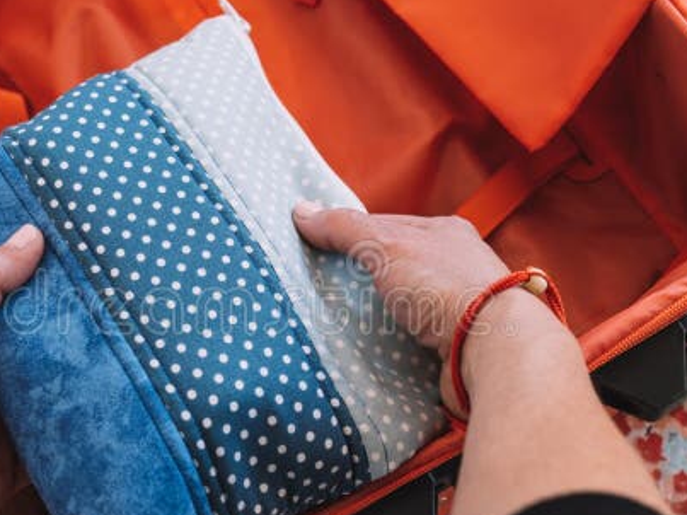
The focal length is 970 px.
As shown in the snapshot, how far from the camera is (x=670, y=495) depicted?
0.86 meters

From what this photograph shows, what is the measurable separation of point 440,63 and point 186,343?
17.6 inches

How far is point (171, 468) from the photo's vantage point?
584 mm

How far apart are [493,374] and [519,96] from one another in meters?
0.33

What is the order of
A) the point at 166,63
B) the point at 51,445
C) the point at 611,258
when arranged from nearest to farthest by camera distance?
the point at 51,445 < the point at 166,63 < the point at 611,258

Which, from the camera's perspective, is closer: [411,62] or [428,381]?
[428,381]

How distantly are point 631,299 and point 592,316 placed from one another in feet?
0.12

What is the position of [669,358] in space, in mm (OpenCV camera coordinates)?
(215, 68, 660)

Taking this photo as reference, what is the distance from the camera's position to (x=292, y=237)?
0.68 meters

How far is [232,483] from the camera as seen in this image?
0.60 meters

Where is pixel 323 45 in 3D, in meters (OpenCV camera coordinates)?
(-0.02, -0.21, 0.97)

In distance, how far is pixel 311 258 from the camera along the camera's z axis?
0.68 metres

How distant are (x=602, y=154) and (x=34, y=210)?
1.65 ft

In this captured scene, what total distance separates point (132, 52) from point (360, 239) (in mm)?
432

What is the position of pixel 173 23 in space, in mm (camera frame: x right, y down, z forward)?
(-180, -247, 1017)

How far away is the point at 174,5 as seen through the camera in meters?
1.02

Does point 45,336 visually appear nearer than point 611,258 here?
Yes

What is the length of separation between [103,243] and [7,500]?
24 centimetres

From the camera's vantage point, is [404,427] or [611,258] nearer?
[404,427]

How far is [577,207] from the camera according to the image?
2.96ft

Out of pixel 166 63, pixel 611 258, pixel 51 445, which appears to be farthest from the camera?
pixel 611 258

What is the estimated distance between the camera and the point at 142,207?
0.64 meters

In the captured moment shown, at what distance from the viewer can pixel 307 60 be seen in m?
0.97
